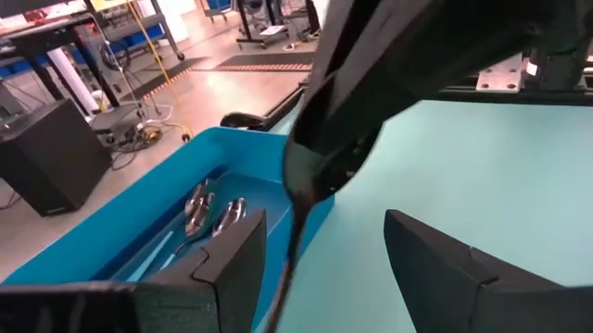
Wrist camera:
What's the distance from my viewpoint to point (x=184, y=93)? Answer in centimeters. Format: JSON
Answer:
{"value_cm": 342.2}
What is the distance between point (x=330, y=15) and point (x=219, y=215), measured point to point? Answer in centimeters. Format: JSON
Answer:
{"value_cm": 28.2}
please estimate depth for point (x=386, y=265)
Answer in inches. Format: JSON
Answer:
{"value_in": 9.8}
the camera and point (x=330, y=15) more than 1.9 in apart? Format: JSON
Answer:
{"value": true}
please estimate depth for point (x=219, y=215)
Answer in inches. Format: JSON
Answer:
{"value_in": 13.4}
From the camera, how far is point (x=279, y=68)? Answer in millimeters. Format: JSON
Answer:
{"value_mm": 3404}
